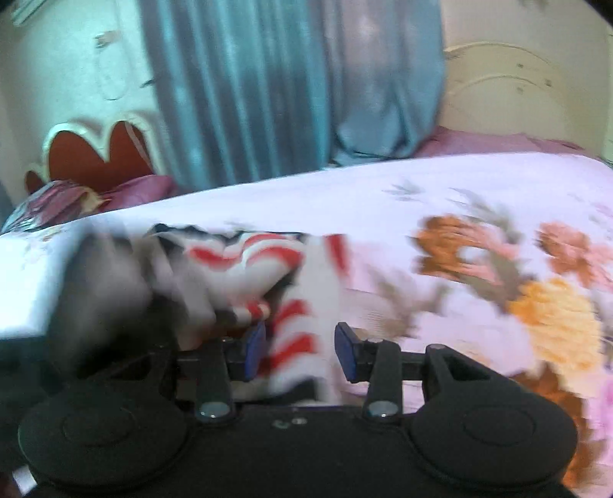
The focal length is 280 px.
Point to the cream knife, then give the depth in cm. No cream knife in this image
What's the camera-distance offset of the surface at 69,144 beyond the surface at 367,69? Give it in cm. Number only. 22.8
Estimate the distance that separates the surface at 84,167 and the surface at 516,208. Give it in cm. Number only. 203.9
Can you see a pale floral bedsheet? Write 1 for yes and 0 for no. 1
